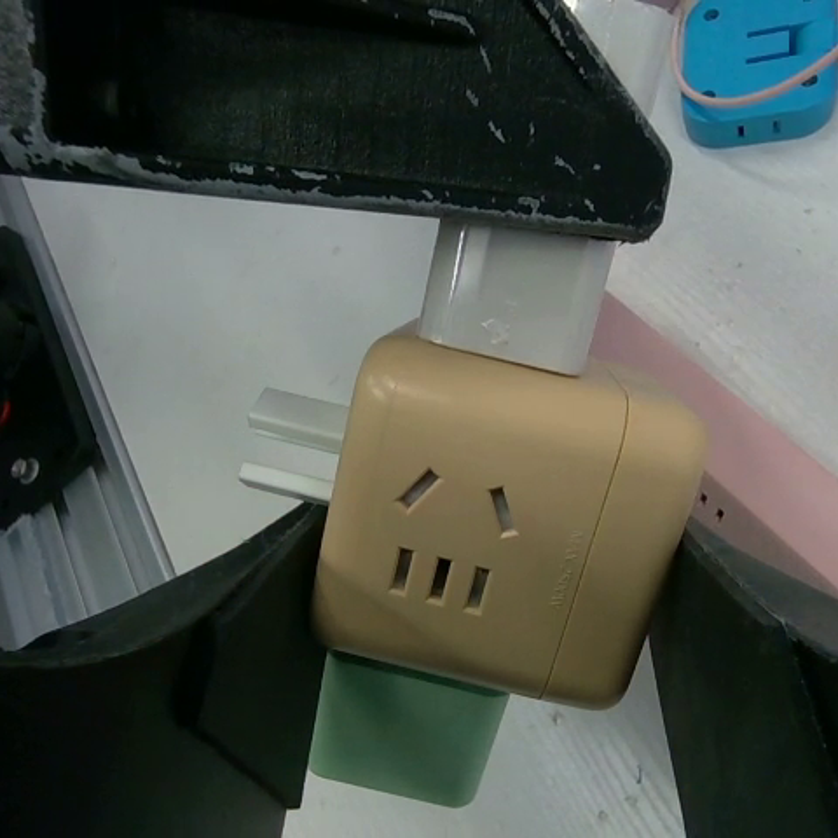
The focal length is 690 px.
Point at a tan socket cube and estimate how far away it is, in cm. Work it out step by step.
Pixel: (510, 507)
Edge pixels: (337, 478), (670, 554)
Size in the image = √((670 − 337)² + (554 − 478)²) = 342 px
True size ≈ 5.5 cm
Depth = focal length × true size ÷ size in the image = 690 × 5.5 ÷ 342 = 11.1 cm
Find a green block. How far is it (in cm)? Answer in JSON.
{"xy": [398, 732], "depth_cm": 12.8}
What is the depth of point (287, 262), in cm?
34.3
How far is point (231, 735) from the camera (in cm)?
8.6
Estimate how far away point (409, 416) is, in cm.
10.6
